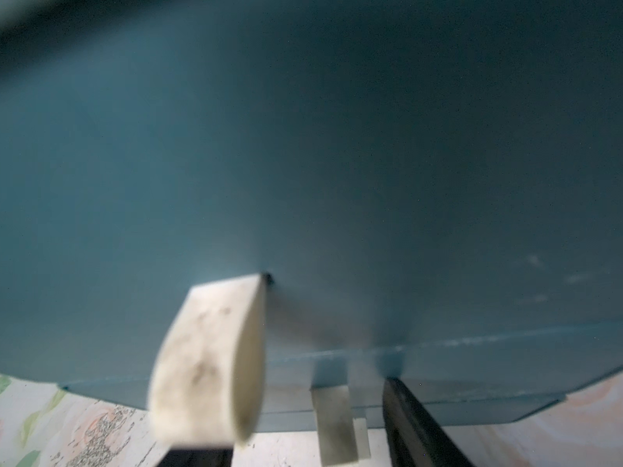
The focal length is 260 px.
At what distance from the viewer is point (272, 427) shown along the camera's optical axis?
176mm

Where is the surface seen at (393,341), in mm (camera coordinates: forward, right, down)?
(69, 21, 26)

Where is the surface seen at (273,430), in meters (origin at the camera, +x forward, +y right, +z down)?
(0.183, -0.028, 0.132)

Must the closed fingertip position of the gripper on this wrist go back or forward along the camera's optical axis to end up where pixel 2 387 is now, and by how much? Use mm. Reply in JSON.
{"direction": "forward", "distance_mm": 198}

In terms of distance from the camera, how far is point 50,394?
27.0 cm

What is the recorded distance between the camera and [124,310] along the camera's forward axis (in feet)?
0.178

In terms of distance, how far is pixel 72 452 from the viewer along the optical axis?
22.6cm

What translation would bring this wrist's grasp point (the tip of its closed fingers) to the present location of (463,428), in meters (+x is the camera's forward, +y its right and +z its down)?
(0.076, 0.100, 0.064)

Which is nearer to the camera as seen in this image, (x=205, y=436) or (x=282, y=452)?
(x=205, y=436)

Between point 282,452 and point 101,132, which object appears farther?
point 282,452

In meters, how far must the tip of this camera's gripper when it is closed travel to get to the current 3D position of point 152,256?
0.075

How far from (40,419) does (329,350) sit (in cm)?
36.9

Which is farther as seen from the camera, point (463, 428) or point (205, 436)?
point (463, 428)

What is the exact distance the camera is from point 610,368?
85 mm

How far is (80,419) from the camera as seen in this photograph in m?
0.243

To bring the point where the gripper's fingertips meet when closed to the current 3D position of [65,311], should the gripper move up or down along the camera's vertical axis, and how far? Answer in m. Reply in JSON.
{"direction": "up", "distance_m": 0.038}

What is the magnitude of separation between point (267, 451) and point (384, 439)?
86mm

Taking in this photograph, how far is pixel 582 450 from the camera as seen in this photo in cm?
15.2

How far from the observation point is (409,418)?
0.240ft

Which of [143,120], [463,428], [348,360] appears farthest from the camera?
[463,428]

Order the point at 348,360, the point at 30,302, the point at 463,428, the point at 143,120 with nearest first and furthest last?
the point at 143,120
the point at 30,302
the point at 348,360
the point at 463,428

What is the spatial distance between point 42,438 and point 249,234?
1.227 ft

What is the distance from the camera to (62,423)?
0.245 m

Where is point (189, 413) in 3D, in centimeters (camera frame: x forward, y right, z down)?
(3.4, -1.6, 2.2)

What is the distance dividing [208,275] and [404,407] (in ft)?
0.226

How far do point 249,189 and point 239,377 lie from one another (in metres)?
0.025

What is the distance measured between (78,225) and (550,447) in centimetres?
24.2
